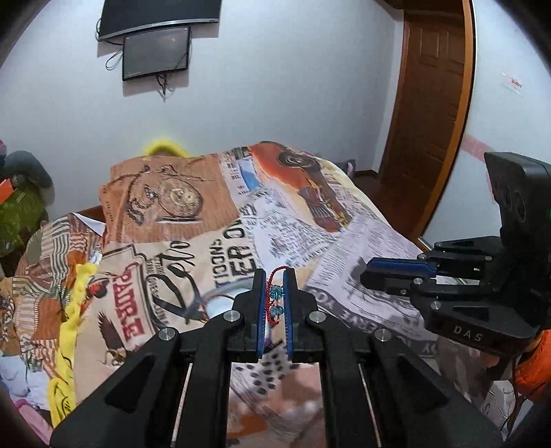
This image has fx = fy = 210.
the depth at the point at [412, 209]? -> 1737 mm.
The wooden door at [434, 103] — depth? -> 1252 mm.
I want the one farther from the camera, the point at [243, 375] or the box at [220, 299]. -> The box at [220, 299].
How much is the distance from the point at [412, 209] to the wooden door at [434, 103]? -> 1047 mm.
